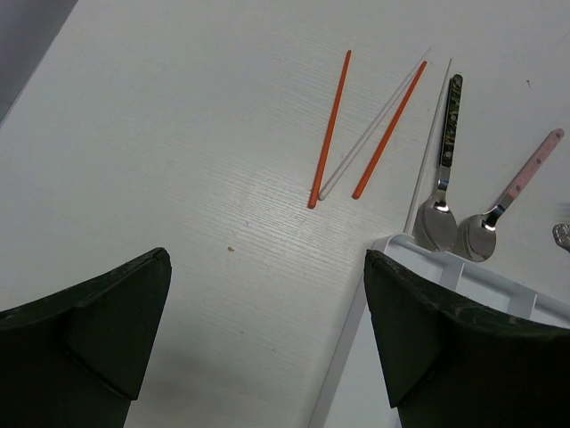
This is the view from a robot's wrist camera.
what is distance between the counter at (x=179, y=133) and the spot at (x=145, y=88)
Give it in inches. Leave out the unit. 2.4
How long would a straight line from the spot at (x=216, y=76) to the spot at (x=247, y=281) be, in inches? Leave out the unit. 8.6
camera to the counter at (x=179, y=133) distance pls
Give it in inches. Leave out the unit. 14.0
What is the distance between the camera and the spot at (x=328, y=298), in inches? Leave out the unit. 13.6
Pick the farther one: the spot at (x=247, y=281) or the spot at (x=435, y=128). spot at (x=435, y=128)
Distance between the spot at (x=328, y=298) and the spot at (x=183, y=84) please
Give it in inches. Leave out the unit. 10.5
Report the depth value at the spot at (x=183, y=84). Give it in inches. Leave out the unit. 14.4
